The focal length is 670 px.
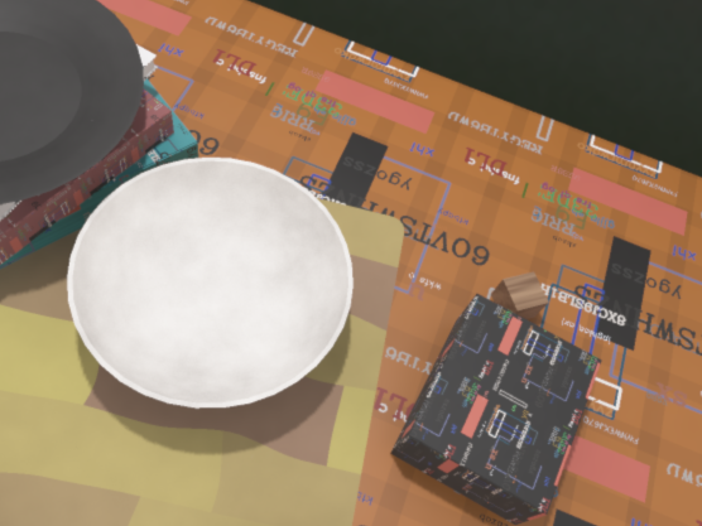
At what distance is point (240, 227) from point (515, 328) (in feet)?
0.693

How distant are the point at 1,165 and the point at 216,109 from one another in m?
0.195

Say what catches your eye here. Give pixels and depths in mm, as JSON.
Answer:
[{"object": "bowl", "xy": [210, 283], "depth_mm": 481}, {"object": "box", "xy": [499, 411], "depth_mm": 420}, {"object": "cube", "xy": [520, 295], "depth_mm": 492}]

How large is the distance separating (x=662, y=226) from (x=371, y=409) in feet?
1.012

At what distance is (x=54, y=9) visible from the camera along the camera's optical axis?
1.556 ft

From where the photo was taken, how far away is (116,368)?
39.6 cm

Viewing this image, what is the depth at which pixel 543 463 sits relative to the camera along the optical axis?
1.341 ft

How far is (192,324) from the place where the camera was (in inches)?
18.27

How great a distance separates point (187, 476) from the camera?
42.0cm

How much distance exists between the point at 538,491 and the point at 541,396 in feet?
0.197

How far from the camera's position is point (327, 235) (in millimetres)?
469

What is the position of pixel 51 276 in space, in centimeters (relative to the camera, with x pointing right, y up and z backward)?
(-21.4, -1.0, -46.8)

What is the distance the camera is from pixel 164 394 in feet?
1.312

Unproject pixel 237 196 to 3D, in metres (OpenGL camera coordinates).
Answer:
(-0.083, 0.049, -0.490)

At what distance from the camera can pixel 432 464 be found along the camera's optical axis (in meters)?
0.424
